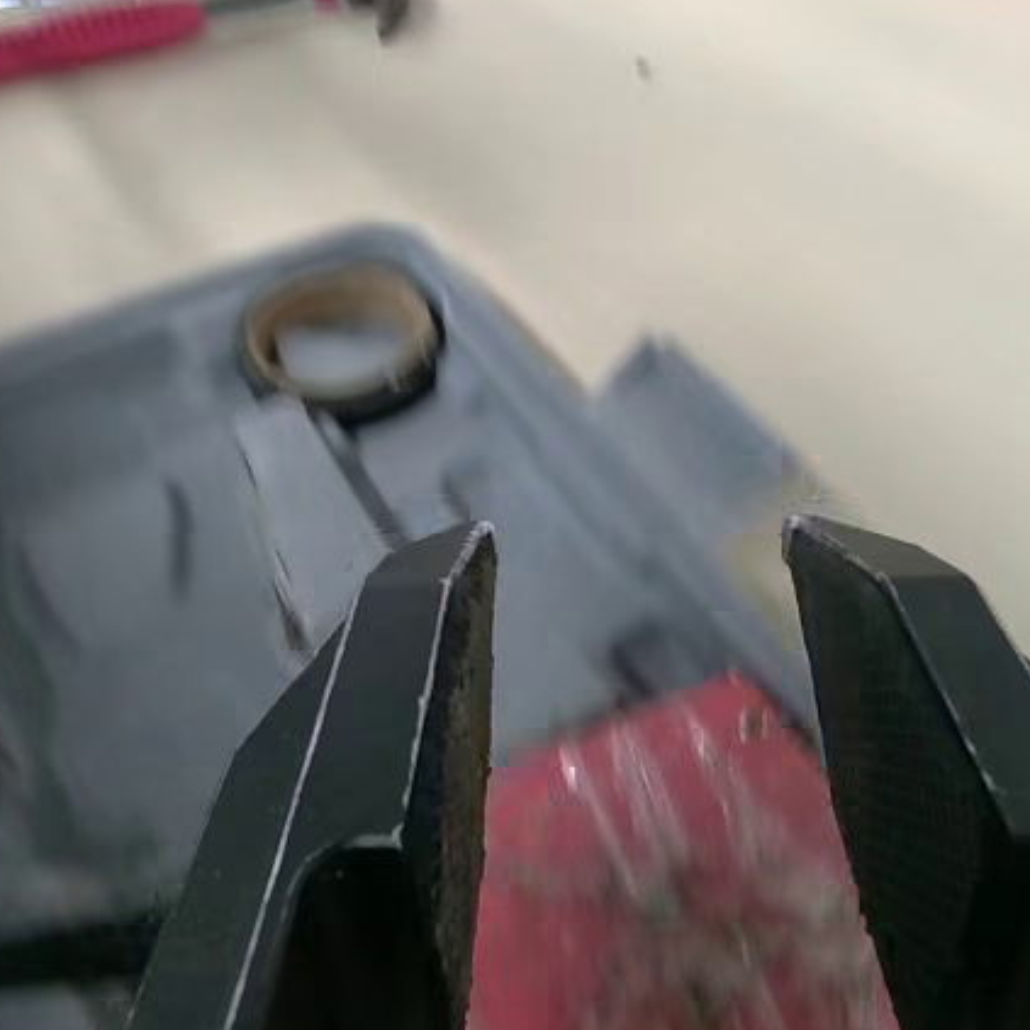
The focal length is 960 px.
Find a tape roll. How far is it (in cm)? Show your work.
Location: (356, 298)
Edge pixels: (250, 368), (437, 325)
Apparent span = sqrt((437 - 250)^2 + (368 - 325)^2) = 192 px
Real span ≈ 4.2 cm
Depth = focal length * real span / apparent span = 960 * 4.2 / 192 = 21.0 cm
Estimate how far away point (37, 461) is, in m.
0.197
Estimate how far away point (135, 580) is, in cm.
18.0
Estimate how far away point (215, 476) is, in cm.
19.6
